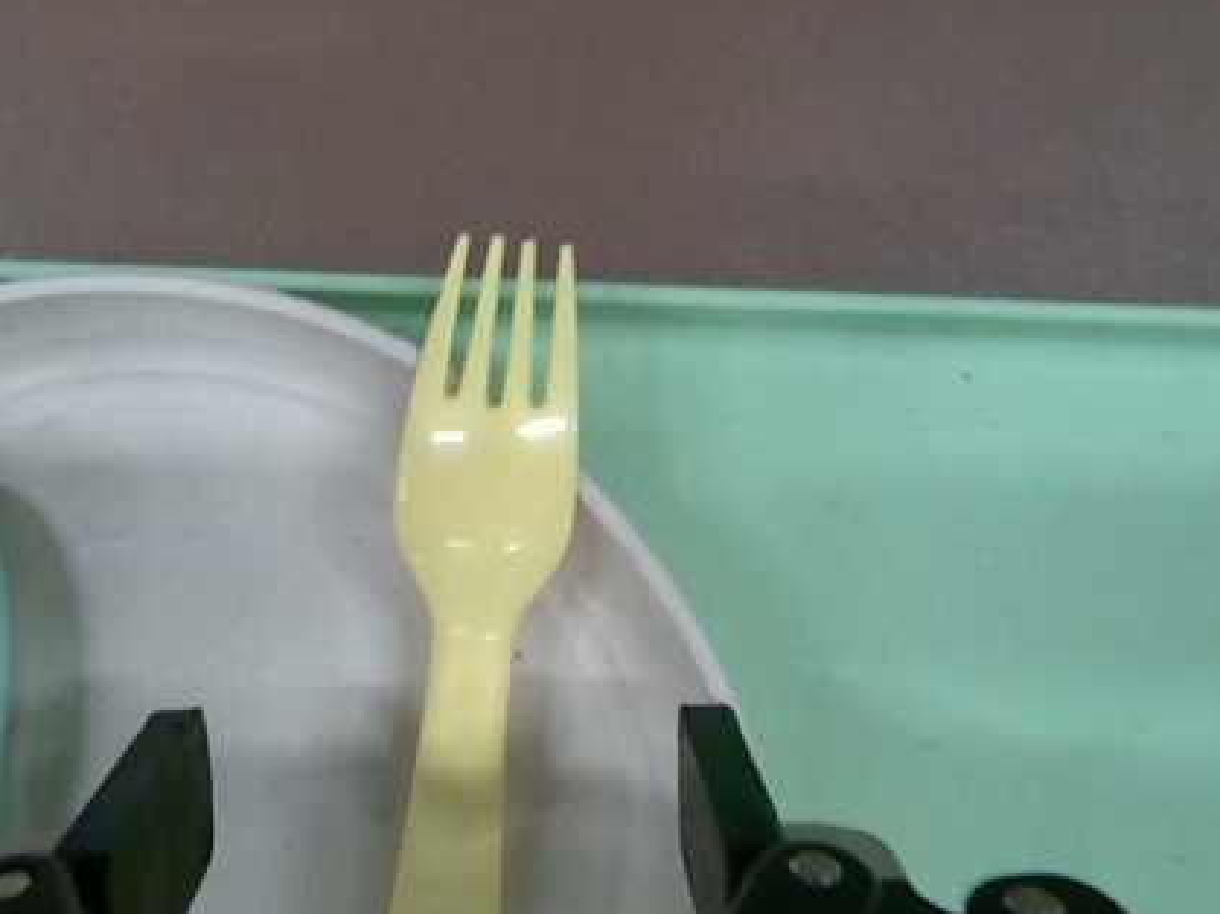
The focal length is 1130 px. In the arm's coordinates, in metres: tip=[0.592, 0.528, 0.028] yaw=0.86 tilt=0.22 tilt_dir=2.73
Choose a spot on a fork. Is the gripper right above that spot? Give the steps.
Fork: pixel (487, 598)
Going straight down, the gripper lands at: (447, 743)
Gap right in the picture ≈ 0.007 m
Gap up in the picture ≈ 0.021 m
Picture right, in the arm's axes = (cos(yaw), sin(yaw)) = (cos(0.86), sin(0.86)) = (0.652, 0.758)
Picture up, in the arm's axes = (-sin(yaw), cos(yaw)) = (-0.758, 0.652)
Move = gap right × picture right + gap up × picture up = 0.007 × (0.652, 0.758) + 0.021 × (-0.758, 0.652) = (-0.011, 0.019) m
New position = tip + move = (0.592, 0.528) + (-0.011, 0.019) = (0.581, 0.547) m
Length of the move = √((-0.011)² + 0.019²) = 0.022 m
Lined up (within 0.02 m)? 0.022 ≥ 0.02, so no
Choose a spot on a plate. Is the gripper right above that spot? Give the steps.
Plate: pixel (222, 487)
Going straight down, the gripper lands at: (447, 743)
Gap right in the picture ≈ -0.040 m
Gap up in the picture ≈ 0.038 m
Picture right, in the arm's axes = (cos(yaw), sin(yaw)) = (cos(0.86), sin(0.86)) = (0.652, 0.758)
Picture up, in the arm's axes = (-sin(yaw), cos(yaw)) = (-0.758, 0.652)
Move = gap right × picture right + gap up × picture up = -0.040 × (0.652, 0.758) + 0.038 × (-0.758, 0.652) = (-0.055, -0.006) m
New position = tip + move = (0.592, 0.528) + (-0.055, -0.006) = (0.537, 0.522) m
Length of the move = √((-0.055)² + (-0.006)²) = 0.055 m
Lined up (within 0.02 m)? 0.055 ≥ 0.02, so no
